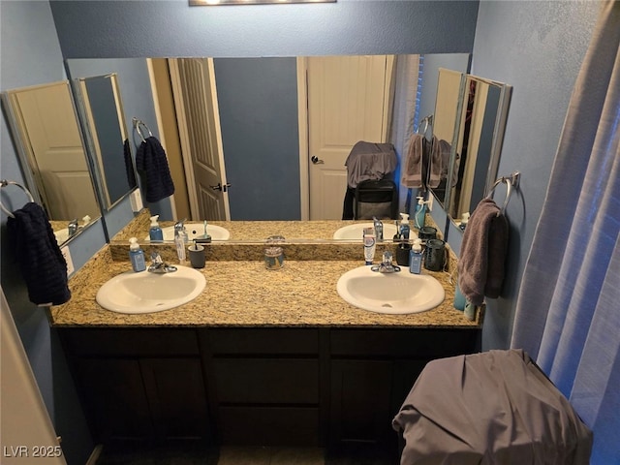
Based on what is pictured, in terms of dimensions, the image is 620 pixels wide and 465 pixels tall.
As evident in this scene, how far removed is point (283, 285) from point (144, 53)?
1.17m

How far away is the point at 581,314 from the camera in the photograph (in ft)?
3.16

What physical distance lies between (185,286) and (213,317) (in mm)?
368

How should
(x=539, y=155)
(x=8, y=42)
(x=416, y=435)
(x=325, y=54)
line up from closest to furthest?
1. (x=416, y=435)
2. (x=539, y=155)
3. (x=8, y=42)
4. (x=325, y=54)

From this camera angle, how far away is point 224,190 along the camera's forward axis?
6.78 ft

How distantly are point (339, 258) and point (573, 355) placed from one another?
4.08 feet

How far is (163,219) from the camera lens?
2168 millimetres

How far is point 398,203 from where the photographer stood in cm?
210

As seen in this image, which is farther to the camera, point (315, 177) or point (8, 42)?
point (315, 177)

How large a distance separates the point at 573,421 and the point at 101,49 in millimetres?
2104

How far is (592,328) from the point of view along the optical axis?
0.91 metres

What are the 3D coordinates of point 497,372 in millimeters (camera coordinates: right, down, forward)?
(491, 366, 1124)

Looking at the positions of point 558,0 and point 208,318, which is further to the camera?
point 208,318

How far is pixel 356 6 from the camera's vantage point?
174 centimetres

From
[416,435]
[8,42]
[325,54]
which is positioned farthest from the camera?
[325,54]

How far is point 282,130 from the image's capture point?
1.94m

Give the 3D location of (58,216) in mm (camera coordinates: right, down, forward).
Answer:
(-1034, -66, 1766)

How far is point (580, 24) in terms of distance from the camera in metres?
1.05

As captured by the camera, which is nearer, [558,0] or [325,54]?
[558,0]

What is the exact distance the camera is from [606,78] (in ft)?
2.94

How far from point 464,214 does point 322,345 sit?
2.61 ft

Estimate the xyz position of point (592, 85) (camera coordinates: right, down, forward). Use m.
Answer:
(0.60, -0.31, 0.92)

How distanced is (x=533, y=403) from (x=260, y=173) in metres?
1.44
